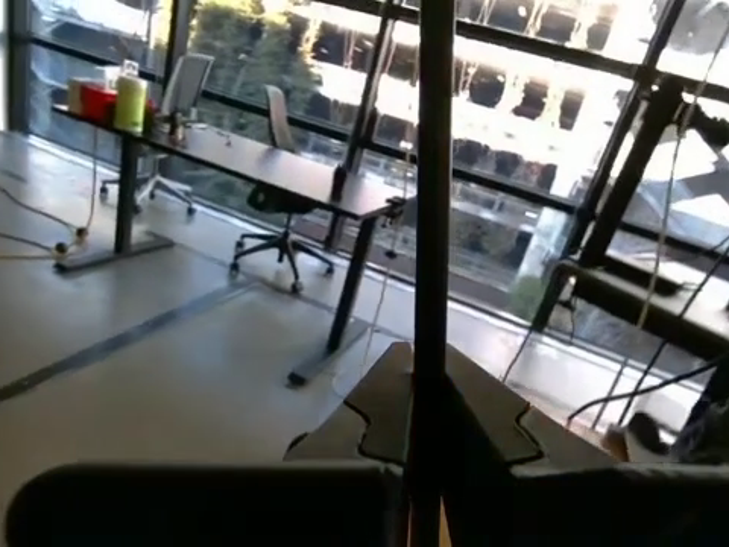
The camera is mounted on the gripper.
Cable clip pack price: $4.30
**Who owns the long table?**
Can't tell from the photo.

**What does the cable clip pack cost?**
The cable clip pack costs $4.30.

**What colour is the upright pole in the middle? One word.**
Black

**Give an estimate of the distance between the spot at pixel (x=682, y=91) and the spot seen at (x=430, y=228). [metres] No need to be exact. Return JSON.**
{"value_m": 1.1}

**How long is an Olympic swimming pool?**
50 metres

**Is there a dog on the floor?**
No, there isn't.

